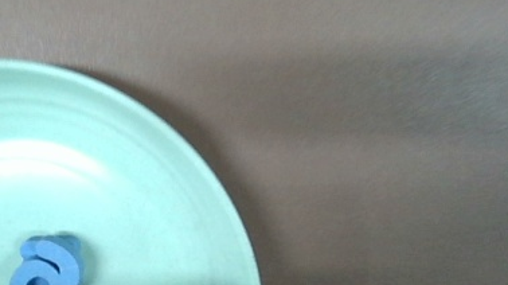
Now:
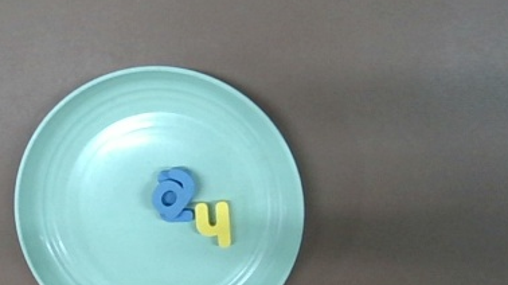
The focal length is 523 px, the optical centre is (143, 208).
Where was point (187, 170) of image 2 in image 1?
[70, 239]
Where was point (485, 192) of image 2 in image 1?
out of view
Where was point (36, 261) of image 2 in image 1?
out of view
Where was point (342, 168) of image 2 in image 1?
[333, 239]
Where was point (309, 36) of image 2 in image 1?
[280, 13]
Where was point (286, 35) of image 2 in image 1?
[240, 10]
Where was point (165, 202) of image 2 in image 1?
out of view
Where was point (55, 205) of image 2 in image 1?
out of view
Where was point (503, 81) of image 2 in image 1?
out of view
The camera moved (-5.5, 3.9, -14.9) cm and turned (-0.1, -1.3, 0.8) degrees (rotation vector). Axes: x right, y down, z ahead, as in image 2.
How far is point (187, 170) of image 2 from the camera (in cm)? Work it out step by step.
In image 1: (70, 239)
Lens distortion: small
Without the rotation = (70, 239) rotated by (0.1, 1.3, -0.8) degrees = (82, 239)
Parallax in x = 82 − 187 = -105 px
Pixels from centre = 82 − 143 = -61 px
Depth = (focal length × move right − pixels from centre × move ahead) / parallax = (523 × (-5.5) − (-61) × (-14.9)) / (-105) = (-2876.5 − 908.9) / (-105) = -3785.4 / (-105) = 36.1 cm
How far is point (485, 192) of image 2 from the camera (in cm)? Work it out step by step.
In image 1: out of view, so can't triangulate
Depth by eye ≈ 34.8 cm
